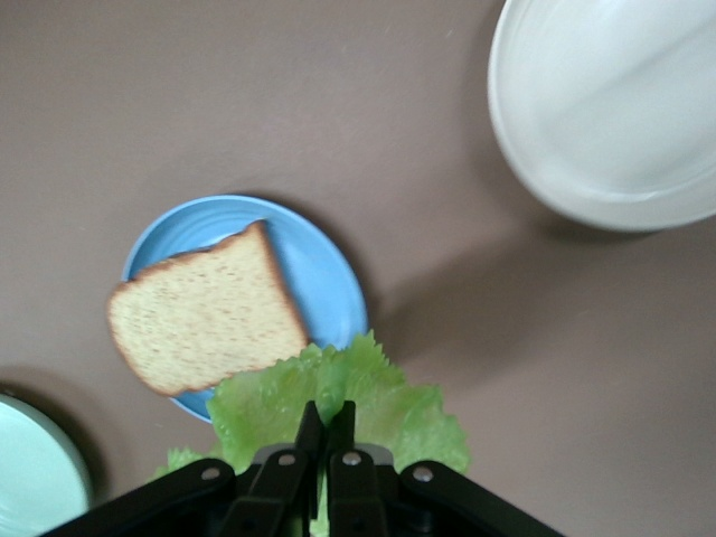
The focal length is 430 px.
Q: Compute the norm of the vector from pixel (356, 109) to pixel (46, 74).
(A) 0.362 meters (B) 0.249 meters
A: B
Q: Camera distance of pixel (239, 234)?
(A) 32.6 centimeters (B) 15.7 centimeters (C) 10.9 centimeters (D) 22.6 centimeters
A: A
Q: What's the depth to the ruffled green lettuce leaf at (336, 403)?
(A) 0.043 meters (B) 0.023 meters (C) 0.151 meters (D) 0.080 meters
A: C
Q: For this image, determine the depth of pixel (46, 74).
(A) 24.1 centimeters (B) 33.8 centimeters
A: B
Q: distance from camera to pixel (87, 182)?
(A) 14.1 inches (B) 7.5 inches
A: A
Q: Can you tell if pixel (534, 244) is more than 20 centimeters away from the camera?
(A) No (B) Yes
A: B
